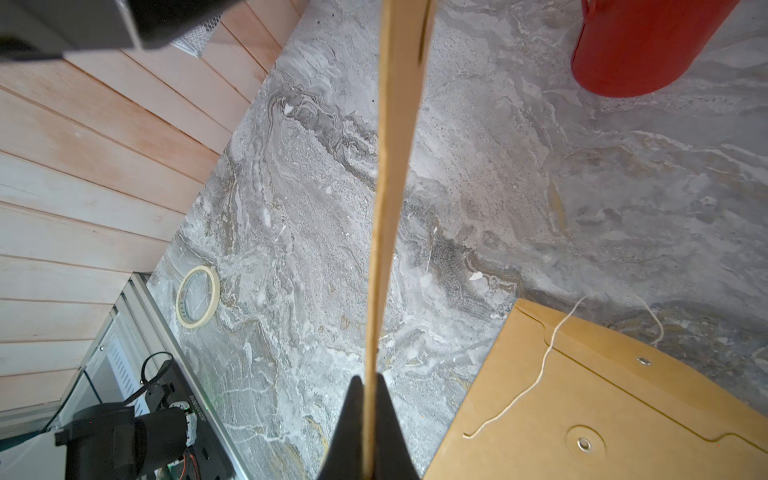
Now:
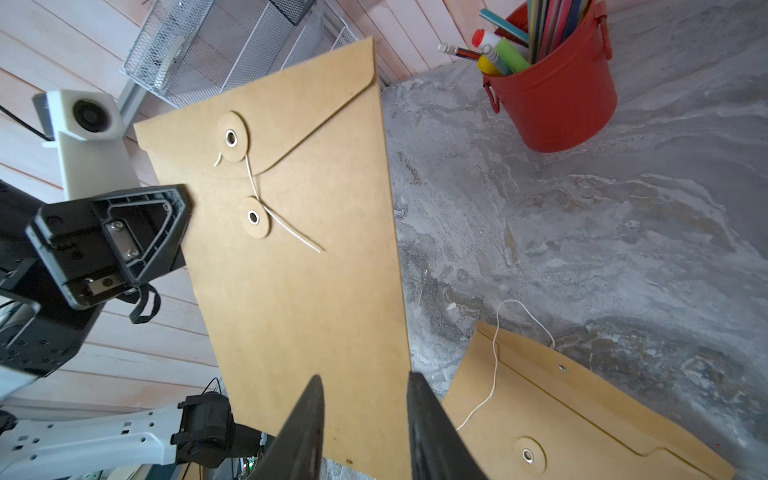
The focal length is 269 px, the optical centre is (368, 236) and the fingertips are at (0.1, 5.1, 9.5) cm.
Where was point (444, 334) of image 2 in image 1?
[467, 309]
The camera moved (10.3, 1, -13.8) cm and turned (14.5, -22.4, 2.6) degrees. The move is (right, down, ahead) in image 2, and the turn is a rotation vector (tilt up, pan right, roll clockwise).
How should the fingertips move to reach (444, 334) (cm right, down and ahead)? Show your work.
Same point in image 1: (467, 309)
Lens distortion: small
Without the rotation = (467, 309) rotated by (-14.5, 22.4, -2.6) degrees = (650, 417)
Disparity in x = 650 - 444 = 206 px
Pixels from centre = 650 - 368 = 282 px
Depth = (focal length · move right - pixels from centre · move ahead) / disparity = (269 · 10.3 - 282 · (-13.8)) / 206 = (2770.7 - (-3891.6)) / 206 = 6662.3 / 206 = 32.3 cm
Right of the camera ≈ 9.2 cm
Down from the camera ≈ 11.0 cm
From the fingertips = (right, down, depth) - fingertips = (9.2, 11.0, 32.3) - (0.1, 5.1, 9.5) = (9.1, 5.9, 22.8) cm
Would closing now pinch that exact spot? no
